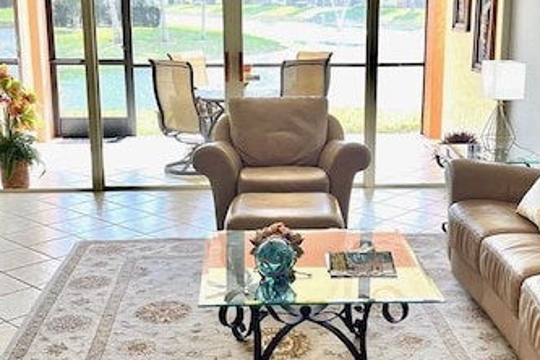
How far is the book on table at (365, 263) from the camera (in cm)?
312.9
